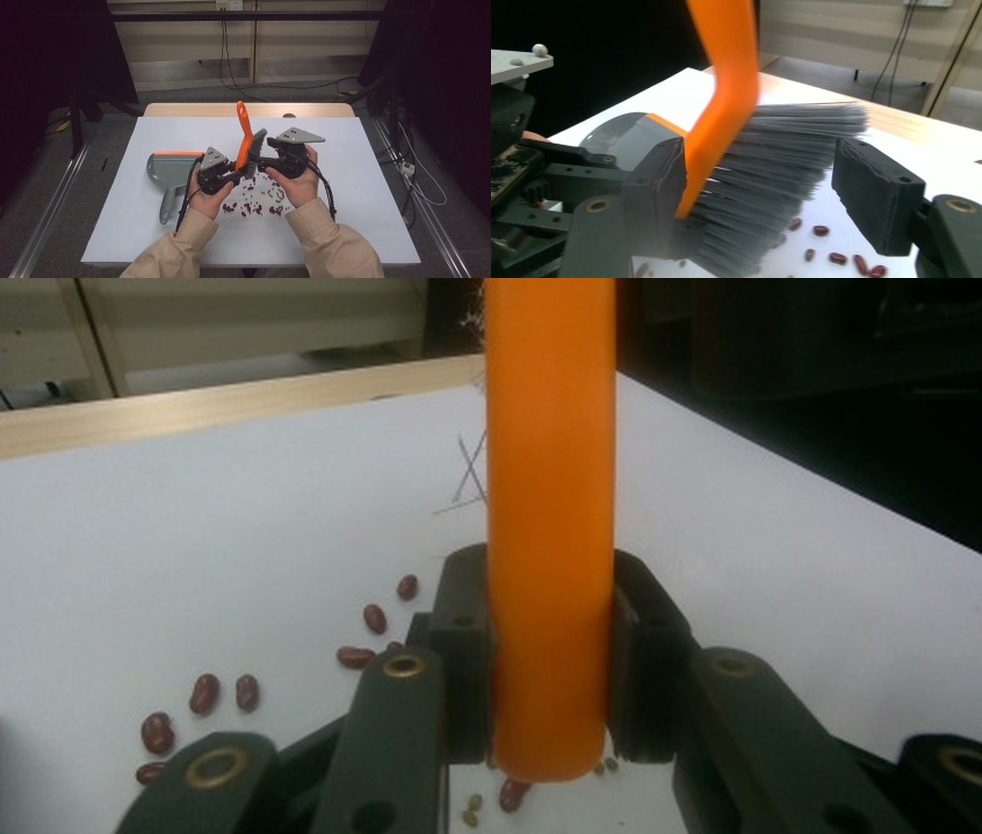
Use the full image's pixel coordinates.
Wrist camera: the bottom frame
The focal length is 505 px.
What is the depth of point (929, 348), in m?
0.08
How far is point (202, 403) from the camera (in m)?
0.38
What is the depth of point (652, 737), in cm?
8.1
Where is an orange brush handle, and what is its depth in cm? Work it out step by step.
Pixel: (552, 531)
Opposite edges: (489, 530), (612, 530)
Span in pixels = 612 - 489 = 123 px
Actual span ≈ 2.1 cm
Distance = focal length * actual span / span in pixels = 505 * 2.1 / 123 = 8.6 cm
